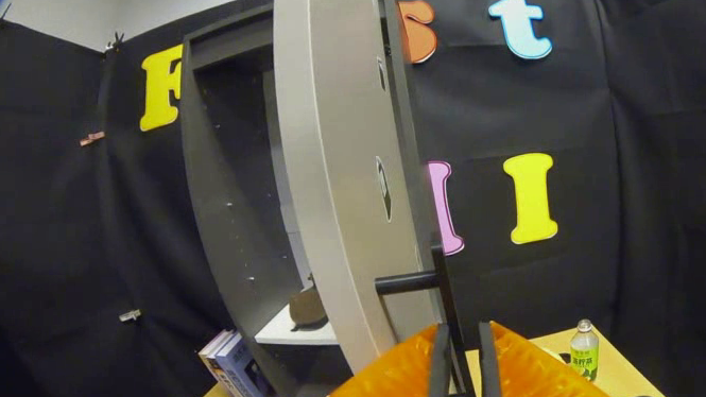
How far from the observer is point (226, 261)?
0.580 meters

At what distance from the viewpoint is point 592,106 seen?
87.5 cm

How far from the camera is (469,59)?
927mm

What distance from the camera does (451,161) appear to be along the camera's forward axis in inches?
38.47

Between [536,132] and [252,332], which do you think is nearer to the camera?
[252,332]

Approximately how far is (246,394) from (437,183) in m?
0.840

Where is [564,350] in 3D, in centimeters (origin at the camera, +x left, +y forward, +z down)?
(-49.0, 68.1, 46.1)

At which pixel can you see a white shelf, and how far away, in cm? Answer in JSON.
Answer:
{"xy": [285, 333], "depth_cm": 58.4}

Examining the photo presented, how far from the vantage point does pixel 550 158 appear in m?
0.926

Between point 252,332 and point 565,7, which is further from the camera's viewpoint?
point 565,7

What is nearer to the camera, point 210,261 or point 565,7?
point 210,261

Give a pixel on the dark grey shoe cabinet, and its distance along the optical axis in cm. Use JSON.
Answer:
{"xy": [223, 186], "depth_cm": 61.5}

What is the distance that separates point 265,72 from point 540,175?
85.2 centimetres

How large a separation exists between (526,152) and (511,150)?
0.049 metres

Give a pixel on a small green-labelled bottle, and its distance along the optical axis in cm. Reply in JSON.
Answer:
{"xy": [586, 348], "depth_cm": 54.0}

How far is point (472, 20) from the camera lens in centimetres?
90.9

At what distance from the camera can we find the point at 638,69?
0.696 meters

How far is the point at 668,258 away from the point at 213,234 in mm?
1162

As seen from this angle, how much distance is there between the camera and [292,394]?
2.011ft

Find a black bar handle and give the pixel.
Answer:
(443, 291)

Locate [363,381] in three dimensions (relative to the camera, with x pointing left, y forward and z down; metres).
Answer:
(0.002, 0.096, 0.065)
